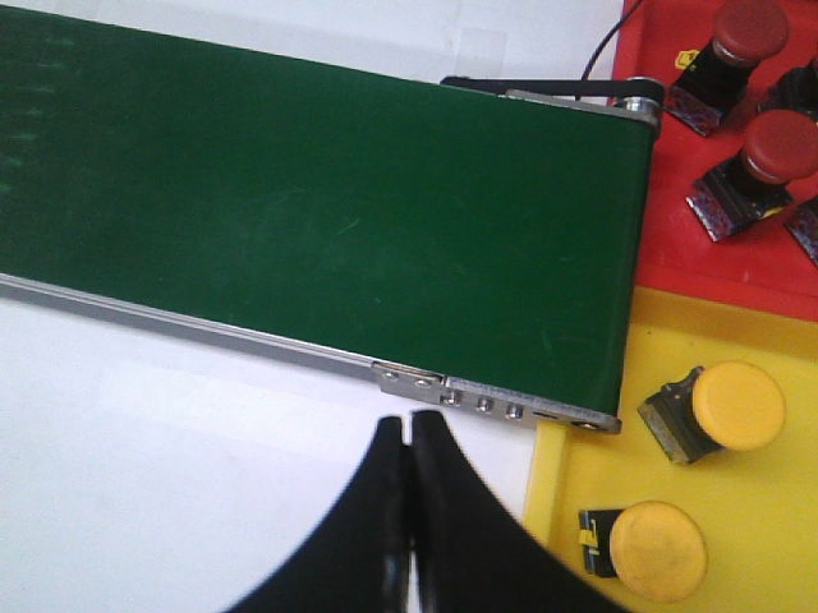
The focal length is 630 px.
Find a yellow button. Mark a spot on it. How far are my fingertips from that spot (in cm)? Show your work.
Where the fingertips would meet: at (420, 464), depth ≈ 11.7 cm
Yellow button: at (657, 543), depth ≈ 25.3 cm
Forward = object depth - fingertip depth = 25.3 - 11.7 = 13.6 cm
Right of the fingertips ≈ 9.8 cm
Down from the fingertips ≈ 6.9 cm
Distance = sqrt(forward^2 + right^2 + down^2) = sqrt(13.6^2 + 9.8^2 + 6.9^2) = 18.1 cm
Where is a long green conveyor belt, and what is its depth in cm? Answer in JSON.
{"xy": [373, 220], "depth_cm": 30.8}
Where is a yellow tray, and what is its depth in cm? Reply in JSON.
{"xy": [750, 501], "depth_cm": 32.6}
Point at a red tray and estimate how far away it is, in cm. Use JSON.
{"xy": [757, 268], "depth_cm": 36.3}
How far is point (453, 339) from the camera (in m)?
0.29
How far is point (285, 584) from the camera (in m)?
0.07
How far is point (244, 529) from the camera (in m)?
0.33
